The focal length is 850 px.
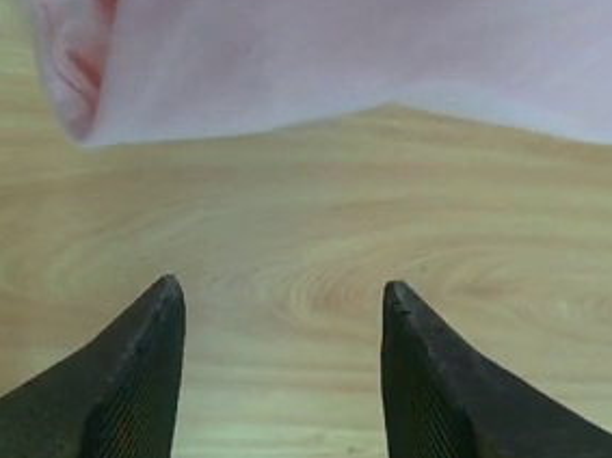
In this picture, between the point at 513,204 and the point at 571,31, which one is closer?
the point at 571,31

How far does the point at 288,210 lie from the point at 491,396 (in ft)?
0.519

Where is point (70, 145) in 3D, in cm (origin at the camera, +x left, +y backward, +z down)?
(6.3, -22.3, -2.2)

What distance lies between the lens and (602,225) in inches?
11.05

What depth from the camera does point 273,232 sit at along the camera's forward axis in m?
0.256

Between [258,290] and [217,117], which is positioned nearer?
[217,117]

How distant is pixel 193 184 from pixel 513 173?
3.82 inches

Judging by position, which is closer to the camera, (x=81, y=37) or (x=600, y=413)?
(x=81, y=37)

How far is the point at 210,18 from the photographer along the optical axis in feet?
0.650

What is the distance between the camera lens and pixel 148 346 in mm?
111

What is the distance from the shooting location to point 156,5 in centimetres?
19.4

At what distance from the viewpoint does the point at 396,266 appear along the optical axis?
275mm

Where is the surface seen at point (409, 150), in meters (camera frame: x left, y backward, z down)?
(-0.030, -0.245, -0.023)

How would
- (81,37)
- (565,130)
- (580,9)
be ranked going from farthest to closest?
1. (565,130)
2. (580,9)
3. (81,37)

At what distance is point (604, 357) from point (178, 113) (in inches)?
8.18

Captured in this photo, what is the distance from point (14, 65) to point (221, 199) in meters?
0.070

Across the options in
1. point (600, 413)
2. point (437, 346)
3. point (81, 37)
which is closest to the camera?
point (437, 346)

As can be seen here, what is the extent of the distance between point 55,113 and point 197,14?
4.6 centimetres

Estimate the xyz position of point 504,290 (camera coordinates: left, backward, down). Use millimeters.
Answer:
(-68, -294, 21)

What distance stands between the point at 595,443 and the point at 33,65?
0.545ft

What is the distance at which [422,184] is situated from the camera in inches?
10.00

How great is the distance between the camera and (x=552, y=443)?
84 mm

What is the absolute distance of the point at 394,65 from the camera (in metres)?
0.215
